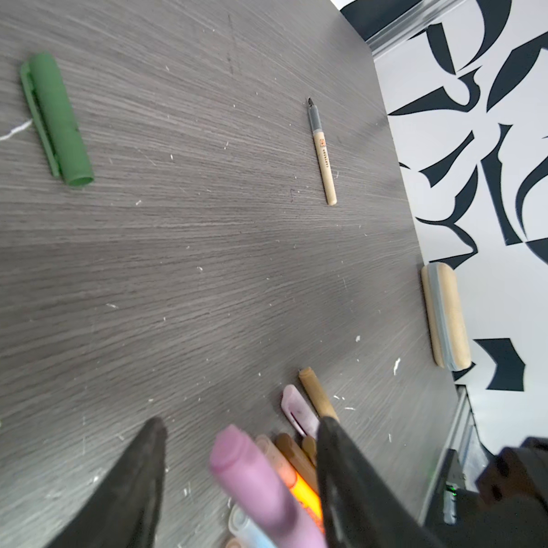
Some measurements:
(1) With the gripper opened to 0.036 m, will the dark green pen cap seen at (x=55, y=120) fit between the fingers?
Solution: Yep.
(2) Depth of the pink pen cap seen at (x=271, y=516) from the viewer in metres? Just the number.
Solution: 0.078
